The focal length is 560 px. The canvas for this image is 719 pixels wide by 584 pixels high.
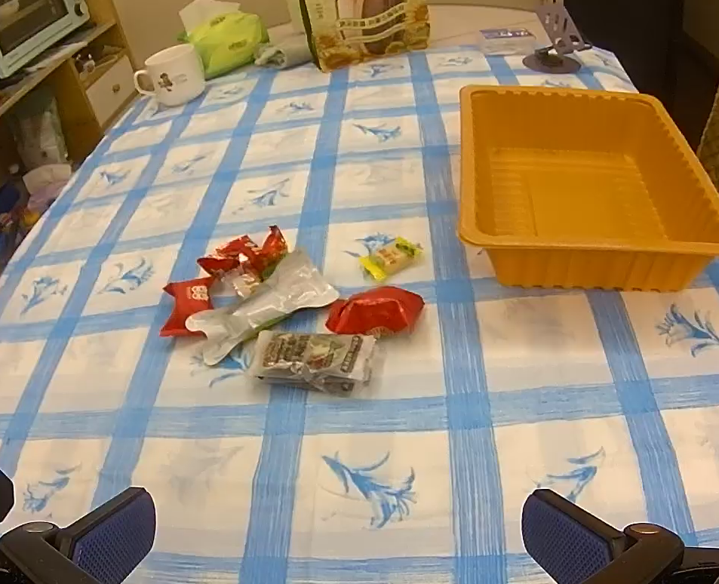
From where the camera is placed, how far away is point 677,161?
17.70 inches

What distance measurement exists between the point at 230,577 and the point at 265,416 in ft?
0.382

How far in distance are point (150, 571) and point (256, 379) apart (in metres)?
0.158

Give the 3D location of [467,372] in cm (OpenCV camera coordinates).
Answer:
(7.4, 5.4, 38.0)

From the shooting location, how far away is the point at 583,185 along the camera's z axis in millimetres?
524

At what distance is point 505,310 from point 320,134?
0.365m

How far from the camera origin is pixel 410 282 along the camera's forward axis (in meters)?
0.453

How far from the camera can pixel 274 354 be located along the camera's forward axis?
38.8 centimetres

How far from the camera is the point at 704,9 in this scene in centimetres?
240.7

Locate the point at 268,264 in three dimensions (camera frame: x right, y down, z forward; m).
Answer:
(-0.076, -0.024, 0.469)

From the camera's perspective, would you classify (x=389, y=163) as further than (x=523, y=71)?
No

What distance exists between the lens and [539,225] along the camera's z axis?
0.484m

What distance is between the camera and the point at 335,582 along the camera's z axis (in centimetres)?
28.3

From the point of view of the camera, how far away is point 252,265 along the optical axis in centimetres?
47.7

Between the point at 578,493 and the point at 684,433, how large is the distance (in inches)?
3.48

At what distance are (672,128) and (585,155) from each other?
10.9 centimetres

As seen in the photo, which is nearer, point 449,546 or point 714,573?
point 714,573

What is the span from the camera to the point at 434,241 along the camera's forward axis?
487 millimetres

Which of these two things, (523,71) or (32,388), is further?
(523,71)

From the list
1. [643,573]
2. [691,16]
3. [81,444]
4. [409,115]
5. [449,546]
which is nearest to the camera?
[643,573]

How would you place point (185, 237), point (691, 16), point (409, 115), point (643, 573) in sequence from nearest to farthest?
point (643, 573) → point (185, 237) → point (409, 115) → point (691, 16)

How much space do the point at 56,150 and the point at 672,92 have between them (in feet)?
5.221

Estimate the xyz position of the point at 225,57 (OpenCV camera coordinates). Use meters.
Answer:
(-0.225, -0.411, 0.905)
